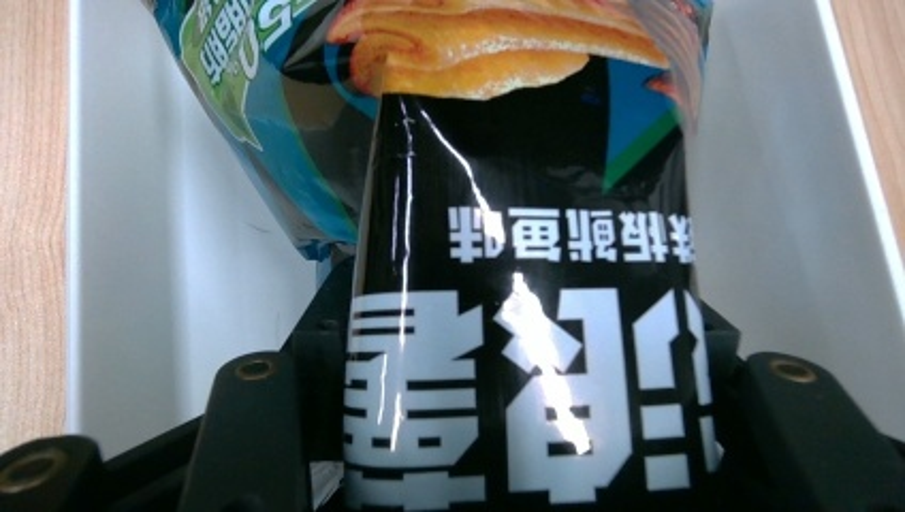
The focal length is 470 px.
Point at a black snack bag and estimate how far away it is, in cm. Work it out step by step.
Position in the image: (530, 382)
Endpoints: (357, 283), (688, 283)
Span in the image = 688 - 357 = 331 px
Real span ≈ 4.6 cm
Distance = focal length × real span / span in the image = 470 × 4.6 / 331 = 6.5 cm
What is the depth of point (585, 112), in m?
0.064
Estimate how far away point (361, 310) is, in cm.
6.3
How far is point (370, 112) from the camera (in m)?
0.068
